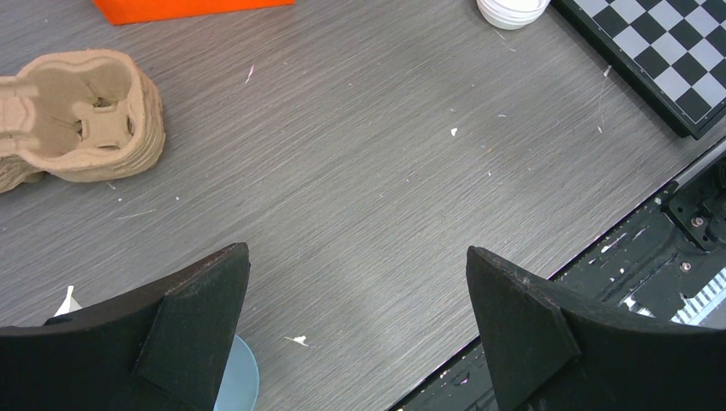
From the tips of the fingers, how far is it to the brown pulp cup carrier seen at (81, 126) (m)?
Measured from the fingertips, the brown pulp cup carrier seen at (81, 126) is 0.338 metres away.
